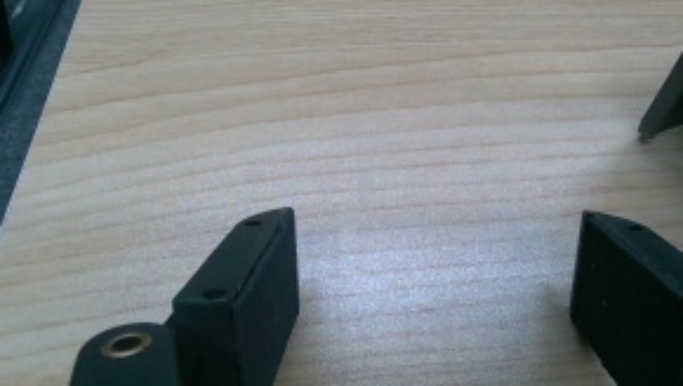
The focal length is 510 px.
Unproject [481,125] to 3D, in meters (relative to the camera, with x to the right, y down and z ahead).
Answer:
(0.037, -0.017, 0.131)

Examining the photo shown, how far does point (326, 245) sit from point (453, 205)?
0.031 meters

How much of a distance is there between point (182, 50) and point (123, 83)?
19 millimetres

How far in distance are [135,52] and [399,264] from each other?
9.9cm

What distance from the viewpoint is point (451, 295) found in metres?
0.107

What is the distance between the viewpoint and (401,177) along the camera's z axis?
124mm

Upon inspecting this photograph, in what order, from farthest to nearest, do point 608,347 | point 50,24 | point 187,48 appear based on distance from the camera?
point 50,24, point 187,48, point 608,347

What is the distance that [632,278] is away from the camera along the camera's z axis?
6.9 centimetres

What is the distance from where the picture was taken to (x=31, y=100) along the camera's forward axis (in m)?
1.061

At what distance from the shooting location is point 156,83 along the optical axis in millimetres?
146

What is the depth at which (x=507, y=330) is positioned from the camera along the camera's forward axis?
0.102 meters

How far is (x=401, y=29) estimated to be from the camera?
153 millimetres

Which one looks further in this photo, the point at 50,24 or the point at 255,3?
the point at 50,24

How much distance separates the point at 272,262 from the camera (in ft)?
0.275

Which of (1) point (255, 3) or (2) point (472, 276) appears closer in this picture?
(2) point (472, 276)

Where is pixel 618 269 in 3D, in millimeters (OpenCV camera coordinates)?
(42, 12, 73)

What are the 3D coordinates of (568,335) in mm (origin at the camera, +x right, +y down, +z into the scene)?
(47, 29, 100)

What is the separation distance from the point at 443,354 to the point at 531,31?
0.101 meters

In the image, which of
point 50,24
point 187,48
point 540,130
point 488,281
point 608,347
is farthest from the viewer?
point 50,24

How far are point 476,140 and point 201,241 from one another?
0.071 meters

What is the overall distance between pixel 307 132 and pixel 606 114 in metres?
0.079

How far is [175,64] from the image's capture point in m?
0.150

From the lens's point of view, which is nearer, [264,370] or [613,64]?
[264,370]
